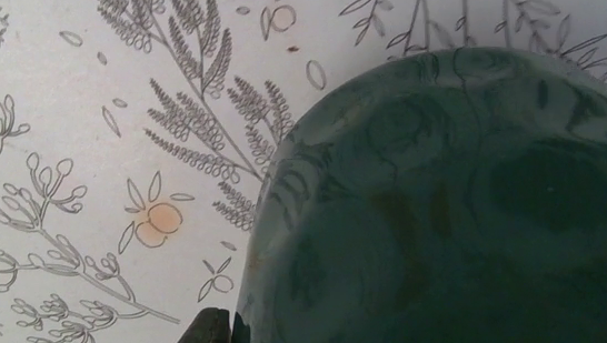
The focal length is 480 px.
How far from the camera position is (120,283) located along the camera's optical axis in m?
0.151

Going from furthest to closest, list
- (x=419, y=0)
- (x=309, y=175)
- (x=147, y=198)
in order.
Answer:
(x=147, y=198), (x=419, y=0), (x=309, y=175)

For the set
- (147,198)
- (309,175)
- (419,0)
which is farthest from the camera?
(147,198)

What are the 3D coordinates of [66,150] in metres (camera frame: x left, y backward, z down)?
(0.068, -0.129, -0.006)

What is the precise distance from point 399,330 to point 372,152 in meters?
0.035

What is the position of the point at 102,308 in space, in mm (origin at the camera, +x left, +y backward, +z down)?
(68, -156, 46)

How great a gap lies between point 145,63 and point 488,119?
3.21 inches

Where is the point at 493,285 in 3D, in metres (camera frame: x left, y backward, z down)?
(-0.025, -0.066, 0.015)

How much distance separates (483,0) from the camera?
115mm

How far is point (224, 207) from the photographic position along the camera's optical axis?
139 millimetres

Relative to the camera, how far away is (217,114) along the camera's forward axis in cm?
12.6

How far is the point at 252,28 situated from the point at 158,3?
2.4 centimetres

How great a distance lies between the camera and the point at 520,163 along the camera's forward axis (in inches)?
3.14

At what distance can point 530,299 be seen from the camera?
0.065m

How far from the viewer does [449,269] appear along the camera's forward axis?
68 millimetres

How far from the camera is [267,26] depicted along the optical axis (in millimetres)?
116

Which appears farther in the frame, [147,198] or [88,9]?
[147,198]

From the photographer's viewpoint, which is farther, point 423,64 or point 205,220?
point 205,220

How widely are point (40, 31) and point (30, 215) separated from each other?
58 mm

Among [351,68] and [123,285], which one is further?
[123,285]

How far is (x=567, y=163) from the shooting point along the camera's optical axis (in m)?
0.080

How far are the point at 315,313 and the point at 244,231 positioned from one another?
75mm

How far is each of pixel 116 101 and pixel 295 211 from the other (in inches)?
2.54
